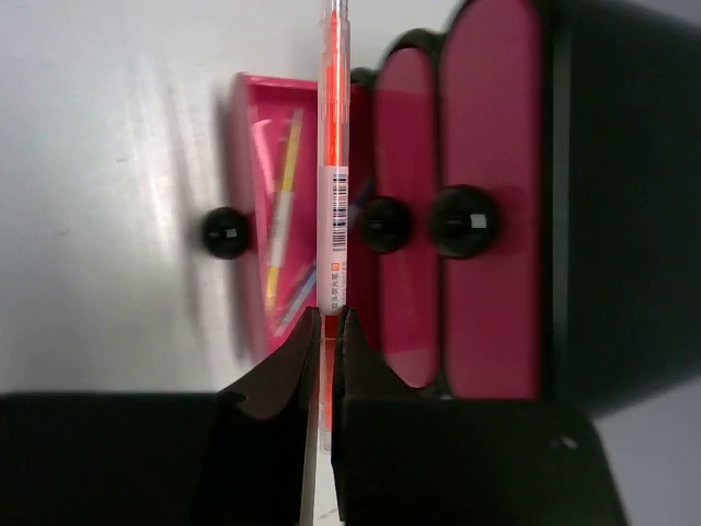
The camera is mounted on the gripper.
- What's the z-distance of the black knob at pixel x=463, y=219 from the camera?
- Roughly 16.6 cm from the viewpoint.
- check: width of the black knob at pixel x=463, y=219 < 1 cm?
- No
